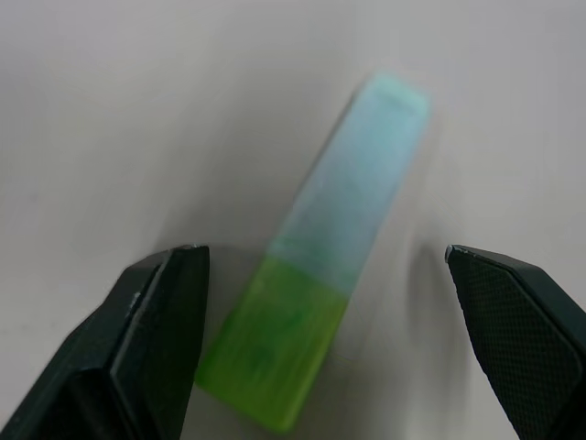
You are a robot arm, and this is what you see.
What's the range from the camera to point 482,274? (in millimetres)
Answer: The camera is 83 millimetres from point 482,274.
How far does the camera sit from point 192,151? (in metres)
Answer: Approximately 0.105 metres.
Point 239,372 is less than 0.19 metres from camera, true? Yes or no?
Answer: Yes
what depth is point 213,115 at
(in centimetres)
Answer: Close to 11.0 centimetres.
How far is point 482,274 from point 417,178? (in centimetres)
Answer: Somewhere around 4.1 centimetres.
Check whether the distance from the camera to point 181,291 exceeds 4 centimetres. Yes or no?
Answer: Yes
